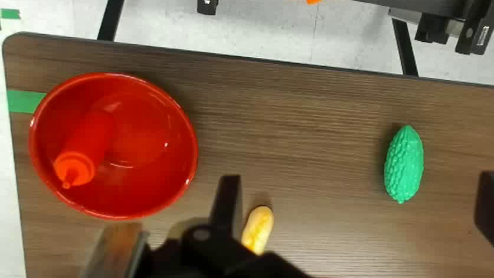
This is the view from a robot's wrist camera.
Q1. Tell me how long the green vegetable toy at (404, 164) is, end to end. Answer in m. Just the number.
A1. 0.094

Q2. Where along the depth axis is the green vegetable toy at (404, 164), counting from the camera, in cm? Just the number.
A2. 50.3

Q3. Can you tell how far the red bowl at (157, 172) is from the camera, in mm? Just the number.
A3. 494

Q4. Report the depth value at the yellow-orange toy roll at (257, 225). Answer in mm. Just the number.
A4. 522

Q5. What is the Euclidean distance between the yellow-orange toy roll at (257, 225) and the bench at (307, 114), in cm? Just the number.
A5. 14.8

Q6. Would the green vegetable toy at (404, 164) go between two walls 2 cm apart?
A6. Nope

